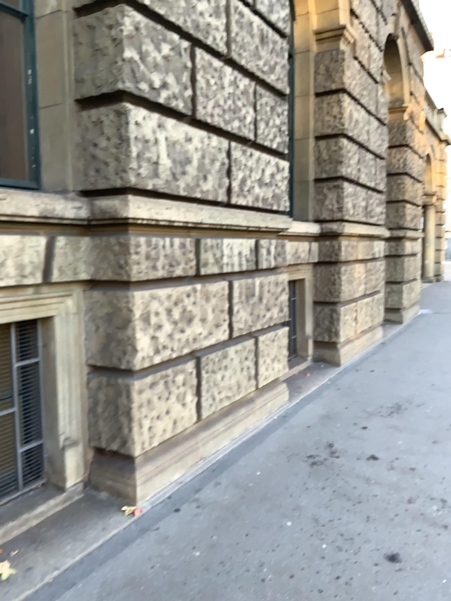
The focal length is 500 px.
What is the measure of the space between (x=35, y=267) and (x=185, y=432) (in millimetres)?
1491

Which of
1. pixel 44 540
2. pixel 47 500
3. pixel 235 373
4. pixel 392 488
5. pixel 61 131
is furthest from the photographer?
pixel 235 373

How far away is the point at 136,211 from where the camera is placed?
2855 millimetres

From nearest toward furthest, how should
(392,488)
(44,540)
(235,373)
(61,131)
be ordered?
1. (44,540)
2. (61,131)
3. (392,488)
4. (235,373)

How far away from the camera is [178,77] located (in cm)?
312

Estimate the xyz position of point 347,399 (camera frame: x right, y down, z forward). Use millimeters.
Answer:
(1194, 1021, 4883)

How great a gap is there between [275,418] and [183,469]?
1.27 meters

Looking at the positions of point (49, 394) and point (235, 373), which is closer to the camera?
point (49, 394)

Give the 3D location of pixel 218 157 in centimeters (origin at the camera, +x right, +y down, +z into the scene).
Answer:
(-4, -97, 356)

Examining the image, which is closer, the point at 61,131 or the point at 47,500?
the point at 47,500

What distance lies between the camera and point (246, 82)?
3.89m

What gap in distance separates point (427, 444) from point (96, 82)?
3389mm

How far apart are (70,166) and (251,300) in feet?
5.97

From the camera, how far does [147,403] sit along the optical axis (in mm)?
3004

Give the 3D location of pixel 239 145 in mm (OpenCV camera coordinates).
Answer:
(114, -1126, 3820)

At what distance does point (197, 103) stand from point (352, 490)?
2.65 metres

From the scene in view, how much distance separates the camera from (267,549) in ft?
8.25

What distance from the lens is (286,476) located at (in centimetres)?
329

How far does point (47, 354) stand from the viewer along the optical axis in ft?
9.35

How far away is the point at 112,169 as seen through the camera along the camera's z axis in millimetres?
2834

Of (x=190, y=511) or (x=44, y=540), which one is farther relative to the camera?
(x=190, y=511)

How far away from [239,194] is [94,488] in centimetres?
228

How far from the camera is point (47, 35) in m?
2.89
